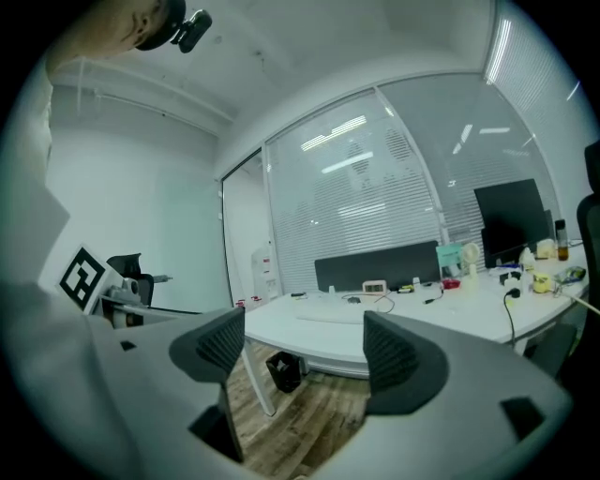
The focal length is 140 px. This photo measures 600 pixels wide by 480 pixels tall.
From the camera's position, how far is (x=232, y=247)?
218.9 cm

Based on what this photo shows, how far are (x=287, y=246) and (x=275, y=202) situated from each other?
0.45 meters

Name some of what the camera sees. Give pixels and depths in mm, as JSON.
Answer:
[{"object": "mouse", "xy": [355, 301], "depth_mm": 645}, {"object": "keyboard", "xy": [328, 318], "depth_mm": 549}]

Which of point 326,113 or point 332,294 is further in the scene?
point 326,113

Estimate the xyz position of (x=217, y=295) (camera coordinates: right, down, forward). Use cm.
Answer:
(-106.1, 69.2, 156.8)

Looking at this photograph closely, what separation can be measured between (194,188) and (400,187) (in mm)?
2259

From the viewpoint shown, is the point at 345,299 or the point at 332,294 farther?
the point at 332,294

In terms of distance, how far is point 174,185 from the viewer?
1367 mm

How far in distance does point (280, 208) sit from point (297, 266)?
1.822ft

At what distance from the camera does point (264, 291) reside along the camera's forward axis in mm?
2261

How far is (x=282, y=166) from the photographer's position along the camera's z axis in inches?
51.93

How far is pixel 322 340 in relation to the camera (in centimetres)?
42.1

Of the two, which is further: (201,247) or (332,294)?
(201,247)

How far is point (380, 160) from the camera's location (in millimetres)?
857

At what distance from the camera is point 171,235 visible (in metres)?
1.27

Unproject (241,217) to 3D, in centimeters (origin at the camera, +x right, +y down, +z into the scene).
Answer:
(-109.5, -43.8, 245.9)

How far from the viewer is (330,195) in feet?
3.44

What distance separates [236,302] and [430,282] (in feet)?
7.41
